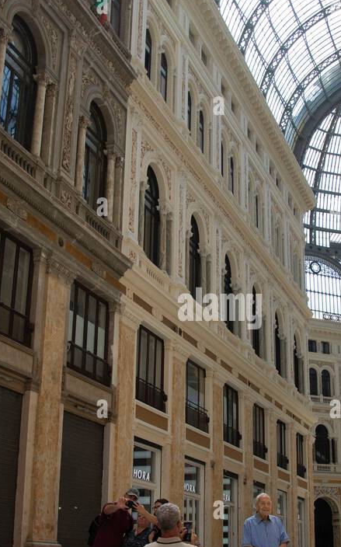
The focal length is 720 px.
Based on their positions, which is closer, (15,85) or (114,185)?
(15,85)

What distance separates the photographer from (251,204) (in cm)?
3101

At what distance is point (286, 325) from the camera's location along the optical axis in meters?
34.1

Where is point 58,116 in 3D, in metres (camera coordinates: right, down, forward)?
(-2.50, -3.51, 16.97)

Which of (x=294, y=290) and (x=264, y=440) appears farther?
(x=294, y=290)

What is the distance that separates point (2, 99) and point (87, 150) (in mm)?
3405

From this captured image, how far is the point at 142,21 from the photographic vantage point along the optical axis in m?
22.0

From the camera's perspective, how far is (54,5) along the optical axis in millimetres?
17420

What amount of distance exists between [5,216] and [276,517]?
887cm

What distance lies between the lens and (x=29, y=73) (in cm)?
1677

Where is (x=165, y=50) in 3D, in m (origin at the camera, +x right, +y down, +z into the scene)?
(-0.11, -7.11, 24.11)

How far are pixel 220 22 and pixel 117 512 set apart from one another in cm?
2338

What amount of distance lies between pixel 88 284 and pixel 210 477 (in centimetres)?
882

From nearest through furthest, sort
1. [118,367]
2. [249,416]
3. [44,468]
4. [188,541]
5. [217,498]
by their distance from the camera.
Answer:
[188,541], [44,468], [118,367], [217,498], [249,416]

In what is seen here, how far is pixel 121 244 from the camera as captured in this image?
18.8 m

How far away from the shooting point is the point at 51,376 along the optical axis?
15072 mm

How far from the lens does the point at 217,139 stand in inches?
1077

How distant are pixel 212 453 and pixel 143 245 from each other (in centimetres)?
727

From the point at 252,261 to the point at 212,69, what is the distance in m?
7.54

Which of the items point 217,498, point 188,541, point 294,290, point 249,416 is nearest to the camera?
point 188,541

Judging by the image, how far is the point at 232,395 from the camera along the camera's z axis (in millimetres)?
26152

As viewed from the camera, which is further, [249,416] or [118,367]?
[249,416]

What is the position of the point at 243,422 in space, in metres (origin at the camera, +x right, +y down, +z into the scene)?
(2.72, 5.54, 26.46)
